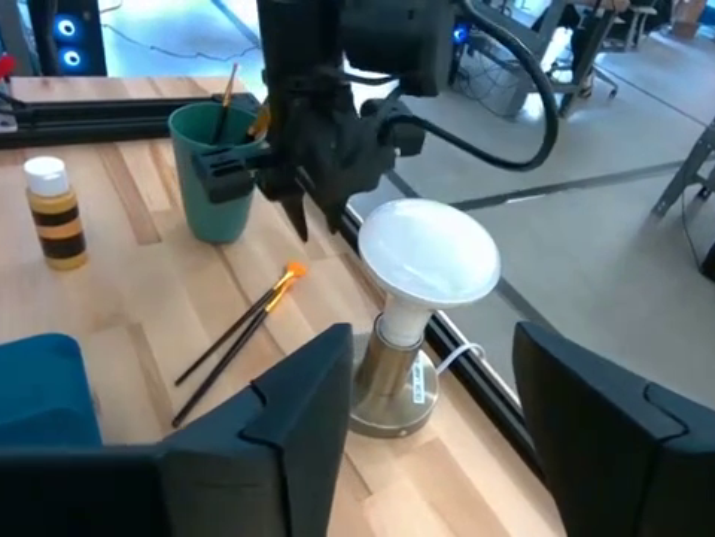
is the brushes at pixel (246, 337) on the gripper's right side no
right of the claw: the cup at pixel (222, 218)? no
how far in front of the tool tip is the cup at pixel (222, 218), along the approach
Roughly is fine. I'd say 377 mm.
